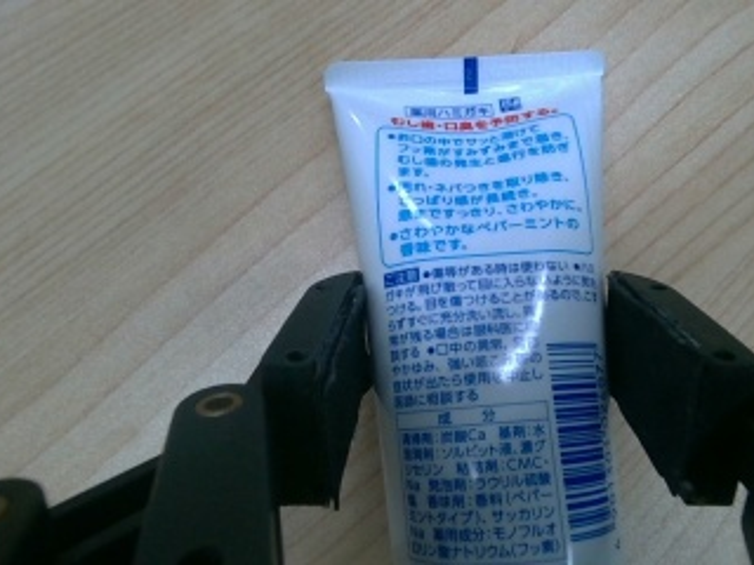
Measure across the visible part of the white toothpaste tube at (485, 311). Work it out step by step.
Real span ≈ 3.7 cm
Edges: (371, 315), (602, 307)
Apparent span = √((602 − 371)² + (315 − 307)²) = 231 px
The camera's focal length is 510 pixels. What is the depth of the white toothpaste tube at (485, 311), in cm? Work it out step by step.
Distance from the camera = focal length × real span ÷ apparent span = 510 × 3.7 ÷ 231 = 8.2 cm
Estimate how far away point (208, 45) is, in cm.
12.2
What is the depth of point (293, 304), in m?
0.117
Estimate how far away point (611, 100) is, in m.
0.121
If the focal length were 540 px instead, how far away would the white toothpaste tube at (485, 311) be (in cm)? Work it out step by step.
Distance from the camera = focal length × real span ÷ apparent span = 540 × 3.7 ÷ 231 = 8.6 cm
